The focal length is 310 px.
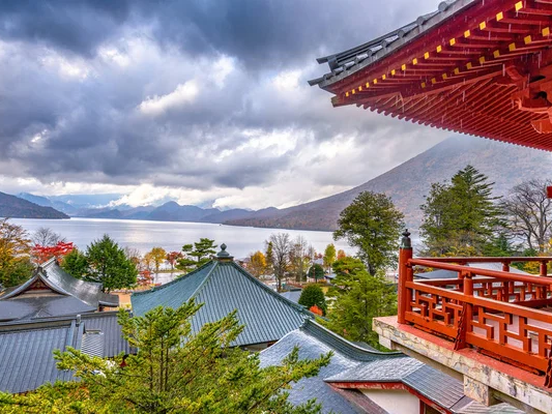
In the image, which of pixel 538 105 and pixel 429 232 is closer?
pixel 538 105

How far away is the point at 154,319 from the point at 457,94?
3.77 metres

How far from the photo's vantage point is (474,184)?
90.5 feet

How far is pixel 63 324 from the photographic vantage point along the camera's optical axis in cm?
874

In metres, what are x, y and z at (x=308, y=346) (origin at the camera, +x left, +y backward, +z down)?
(-0.68, -6.70, 3.00)

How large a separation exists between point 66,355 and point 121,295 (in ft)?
94.8

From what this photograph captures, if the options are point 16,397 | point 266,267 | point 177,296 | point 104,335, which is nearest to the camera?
point 16,397

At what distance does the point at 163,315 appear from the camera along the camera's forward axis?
117 inches

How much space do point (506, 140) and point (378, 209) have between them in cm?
1946

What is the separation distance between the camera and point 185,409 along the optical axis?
8.56ft

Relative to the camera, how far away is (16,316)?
1358cm

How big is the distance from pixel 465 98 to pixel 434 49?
3.82 ft

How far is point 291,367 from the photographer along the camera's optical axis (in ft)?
11.6

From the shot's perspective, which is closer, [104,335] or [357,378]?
[357,378]

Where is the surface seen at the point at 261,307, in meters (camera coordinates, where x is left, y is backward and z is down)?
(0.42, -8.72, 2.85)

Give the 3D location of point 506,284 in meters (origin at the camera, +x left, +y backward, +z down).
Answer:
(-2.18, -3.02, 0.73)

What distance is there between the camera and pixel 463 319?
2377 mm

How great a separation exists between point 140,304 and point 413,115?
9.81m

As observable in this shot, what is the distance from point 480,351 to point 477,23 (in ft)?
7.69

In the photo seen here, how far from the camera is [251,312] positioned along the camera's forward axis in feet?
27.9

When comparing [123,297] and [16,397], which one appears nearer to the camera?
[16,397]

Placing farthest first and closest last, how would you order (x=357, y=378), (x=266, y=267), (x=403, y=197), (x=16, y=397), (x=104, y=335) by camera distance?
(x=403, y=197)
(x=266, y=267)
(x=104, y=335)
(x=357, y=378)
(x=16, y=397)

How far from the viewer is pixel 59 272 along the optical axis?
1962cm
